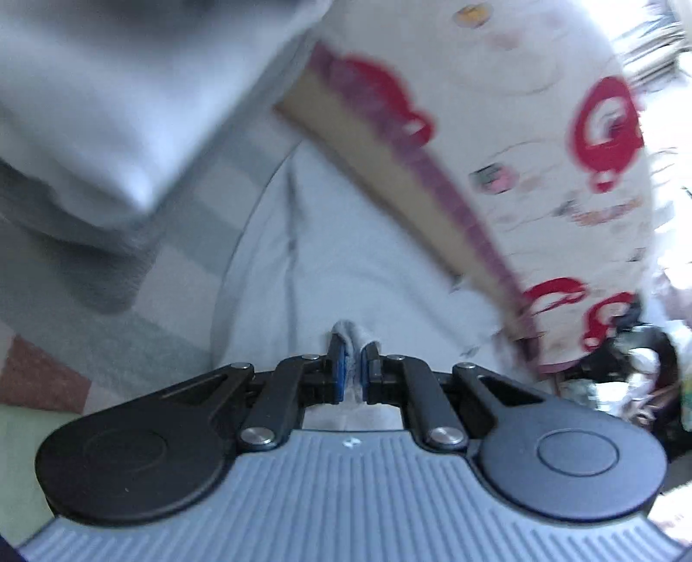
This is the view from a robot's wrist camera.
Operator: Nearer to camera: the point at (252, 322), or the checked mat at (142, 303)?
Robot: The checked mat at (142, 303)
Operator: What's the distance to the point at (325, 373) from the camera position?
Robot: 107 millimeters
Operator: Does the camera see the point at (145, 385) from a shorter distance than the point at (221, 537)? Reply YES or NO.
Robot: NO
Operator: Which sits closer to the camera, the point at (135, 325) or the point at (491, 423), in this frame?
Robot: The point at (491, 423)
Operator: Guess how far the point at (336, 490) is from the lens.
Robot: 49 millimeters
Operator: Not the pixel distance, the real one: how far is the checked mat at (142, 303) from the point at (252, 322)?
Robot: 100 millimeters
